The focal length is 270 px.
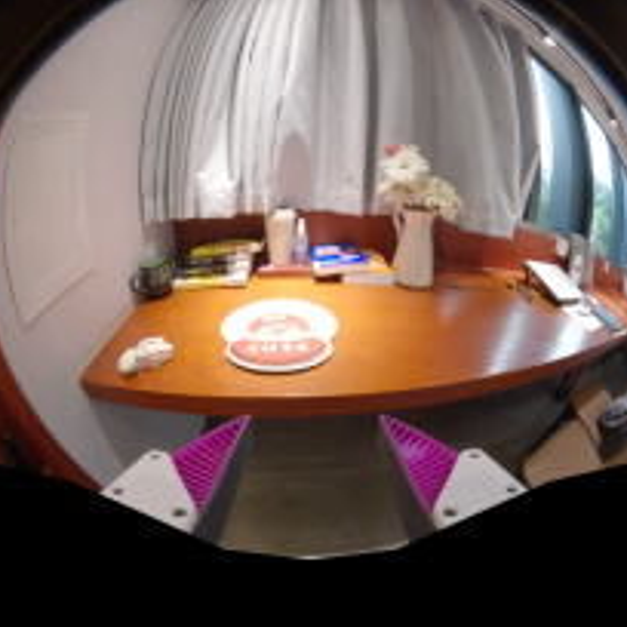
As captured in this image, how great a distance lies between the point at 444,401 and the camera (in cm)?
40.3

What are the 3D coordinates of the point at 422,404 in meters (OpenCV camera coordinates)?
(0.180, 0.149, 0.400)

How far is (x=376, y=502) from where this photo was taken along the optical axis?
0.870m

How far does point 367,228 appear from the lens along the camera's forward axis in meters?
0.875

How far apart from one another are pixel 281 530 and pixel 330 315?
0.852 m

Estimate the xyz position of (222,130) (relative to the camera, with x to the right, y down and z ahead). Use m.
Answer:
(-0.231, -0.469, 0.541)

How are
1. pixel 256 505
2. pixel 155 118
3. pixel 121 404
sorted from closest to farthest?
pixel 121 404 → pixel 155 118 → pixel 256 505

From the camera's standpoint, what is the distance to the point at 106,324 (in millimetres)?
470

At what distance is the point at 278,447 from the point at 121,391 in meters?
0.924

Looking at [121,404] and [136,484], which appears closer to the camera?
[136,484]

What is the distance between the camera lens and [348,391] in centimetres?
38.3

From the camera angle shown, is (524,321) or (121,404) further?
(524,321)

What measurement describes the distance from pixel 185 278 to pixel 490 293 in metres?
0.930

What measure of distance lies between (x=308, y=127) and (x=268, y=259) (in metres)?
0.421

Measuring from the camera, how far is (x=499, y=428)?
111.5 cm

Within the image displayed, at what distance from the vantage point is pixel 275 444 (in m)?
1.141

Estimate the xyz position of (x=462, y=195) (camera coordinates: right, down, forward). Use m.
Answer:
(0.467, -0.371, 0.687)

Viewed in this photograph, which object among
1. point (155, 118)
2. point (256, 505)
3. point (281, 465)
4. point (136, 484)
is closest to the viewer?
point (136, 484)

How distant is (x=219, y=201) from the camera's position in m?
0.584

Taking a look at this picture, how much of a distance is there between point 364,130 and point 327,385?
62.7 cm

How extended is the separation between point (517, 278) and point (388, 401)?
0.931 m

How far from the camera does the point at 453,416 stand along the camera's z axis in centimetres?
124.1

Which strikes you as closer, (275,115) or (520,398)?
(275,115)
